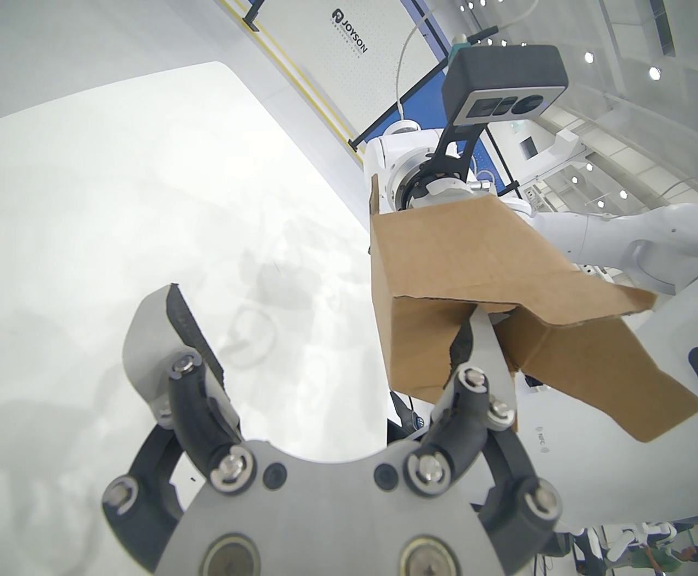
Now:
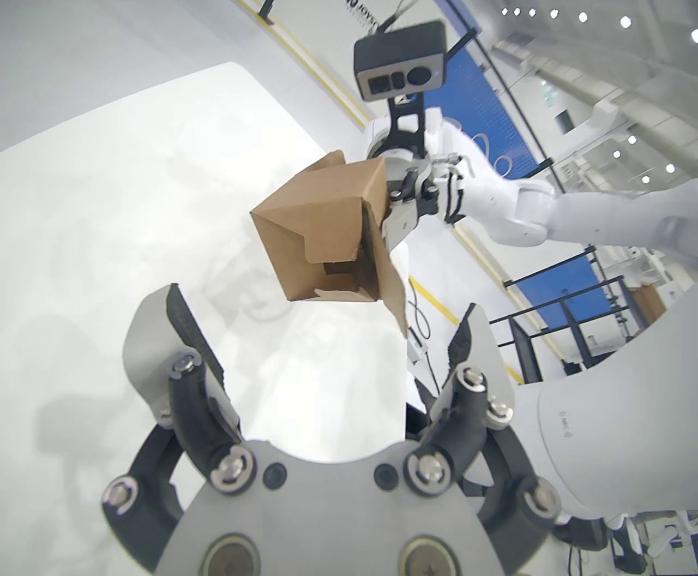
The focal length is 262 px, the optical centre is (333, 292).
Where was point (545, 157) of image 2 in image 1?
[511, 179]
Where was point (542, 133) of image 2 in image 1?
[508, 158]
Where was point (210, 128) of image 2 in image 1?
[193, 127]
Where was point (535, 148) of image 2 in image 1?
[503, 170]
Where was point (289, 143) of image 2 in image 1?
[274, 150]
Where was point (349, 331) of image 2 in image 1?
[333, 346]
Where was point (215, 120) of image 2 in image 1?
[199, 120]
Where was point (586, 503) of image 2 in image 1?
[562, 516]
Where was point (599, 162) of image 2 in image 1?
[559, 187]
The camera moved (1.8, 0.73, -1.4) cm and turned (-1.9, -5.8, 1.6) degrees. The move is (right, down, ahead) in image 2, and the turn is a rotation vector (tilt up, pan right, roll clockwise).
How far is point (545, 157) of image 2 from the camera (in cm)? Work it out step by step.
In image 1: (511, 179)
Lens distortion: too large to triangulate
Estimated depth: about 257.1 cm
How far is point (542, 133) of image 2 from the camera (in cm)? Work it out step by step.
In image 1: (508, 158)
Lens distortion: too large to triangulate
Estimated depth: about 399.0 cm
